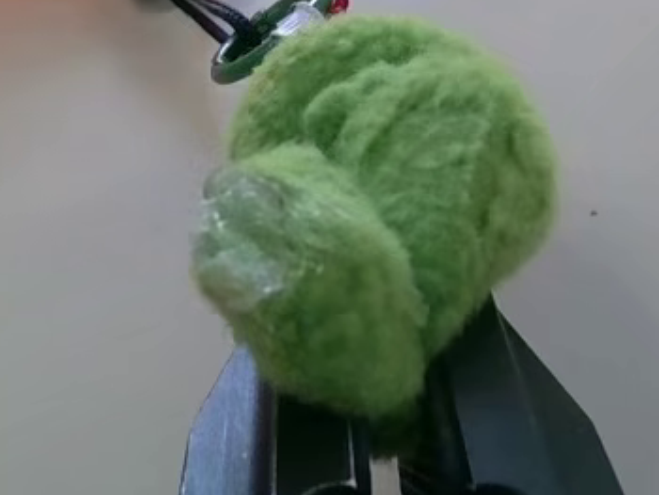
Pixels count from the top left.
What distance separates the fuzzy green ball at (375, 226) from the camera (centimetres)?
approx. 6.6cm
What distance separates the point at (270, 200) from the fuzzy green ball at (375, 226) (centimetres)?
approx. 1.0cm
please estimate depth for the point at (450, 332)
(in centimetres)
approx. 7.1cm
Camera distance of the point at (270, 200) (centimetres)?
approx. 6.5cm
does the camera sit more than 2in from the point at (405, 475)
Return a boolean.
true
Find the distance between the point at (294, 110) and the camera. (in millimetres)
approx. 79mm
